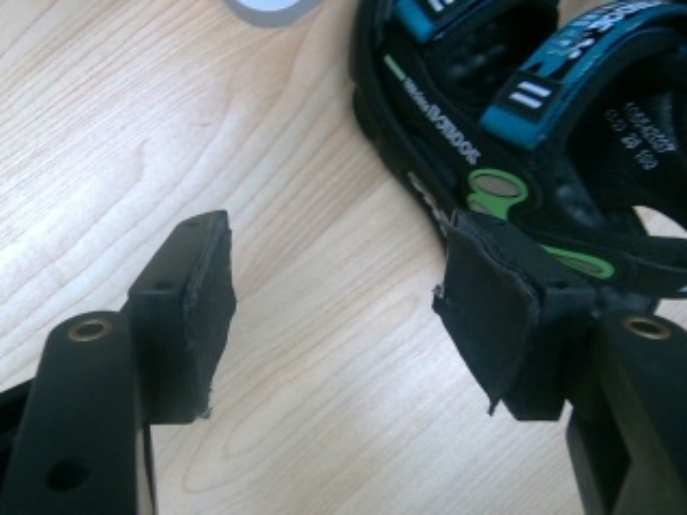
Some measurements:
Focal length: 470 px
Could you estimate how far the point at (642,50) is from the camera (millimetres)? Tell me briefly.
=> About 152 millimeters.
What's the spatial distance between the point at (642,50) and the point at (22,265) (millimetres)? Tell me briefly.
=> About 246 millimeters apart.
What is the depth value of the point at (323,76) (millimetres)? Tell me briefly.
=> 217 millimeters or so.
Along the viewing direction, how far away is the point at (247,380) (millimetres)? Tell me briefly.
=> 195 millimeters.
I'm checking: the point at (305,464) further than 80 millimeters from the camera? (Y/N)
=> Y
Distance between the point at (117,166) and the point at (76,267) please
In millimetres, please. Answer in a sentence.
=> It's about 48 millimeters.
How far is the point at (323,76) from the point at (247,380) (millimetres)? Tell me briefly.
=> 142 millimeters or so.
